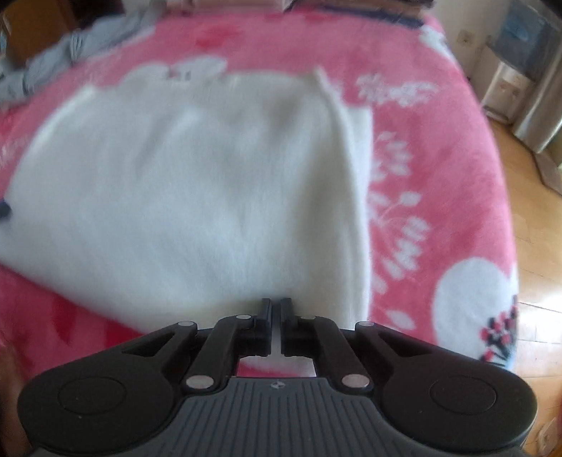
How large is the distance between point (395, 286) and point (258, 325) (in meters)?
0.129

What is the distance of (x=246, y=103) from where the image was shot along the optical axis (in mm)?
242

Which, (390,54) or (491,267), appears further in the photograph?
(390,54)

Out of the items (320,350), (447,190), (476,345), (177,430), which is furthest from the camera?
(447,190)

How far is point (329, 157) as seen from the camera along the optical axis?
0.189 m

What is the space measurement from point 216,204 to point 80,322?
16.7 centimetres

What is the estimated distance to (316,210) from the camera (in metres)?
0.175

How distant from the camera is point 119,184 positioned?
7.71 inches

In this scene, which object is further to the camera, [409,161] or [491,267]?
[409,161]

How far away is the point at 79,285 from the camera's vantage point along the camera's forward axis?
165 mm

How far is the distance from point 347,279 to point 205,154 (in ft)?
0.476

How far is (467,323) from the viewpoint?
16.5cm

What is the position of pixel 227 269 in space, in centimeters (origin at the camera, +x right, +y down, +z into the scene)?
(-3.4, 2.6, 16.5)

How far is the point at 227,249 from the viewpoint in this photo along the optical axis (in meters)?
0.171

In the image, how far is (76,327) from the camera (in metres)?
0.175

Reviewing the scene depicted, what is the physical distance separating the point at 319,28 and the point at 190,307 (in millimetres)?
495

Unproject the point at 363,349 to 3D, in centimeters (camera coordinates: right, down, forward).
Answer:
(2.6, 3.8, 7.5)

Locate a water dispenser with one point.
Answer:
[523, 67]
